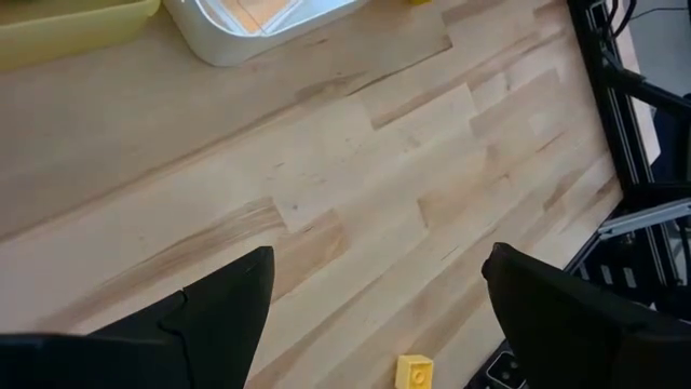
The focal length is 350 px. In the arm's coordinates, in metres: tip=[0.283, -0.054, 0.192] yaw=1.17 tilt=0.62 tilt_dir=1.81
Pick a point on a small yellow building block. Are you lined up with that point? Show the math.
Small yellow building block: pixel (416, 365)
Going straight down, the gripper lands at: (236, 223)
Gap right in the picture ≈ 0.172 m
Gap up in the picture ≈ -0.149 m
Picture right, in the arm's axes = (cos(yaw), sin(yaw)) = (cos(1.17), sin(1.17)) = (0.390, 0.921)
Picture up, in the arm's axes = (-sin(yaw), cos(yaw)) = (-0.921, 0.390)
Move = gap right · picture right + gap up · picture up = 0.172 · (0.390, 0.921) + (-0.149) · (-0.921, 0.390) = (0.204, 0.100) m
Target = tip + move = (0.283, -0.054) + (0.204, 0.100) = (0.487, 0.046) m
Length of the move = √(0.204² + 0.100²) = 0.227 m
Lined up (within 0.02 m)? 0.227 ≥ 0.02, so no
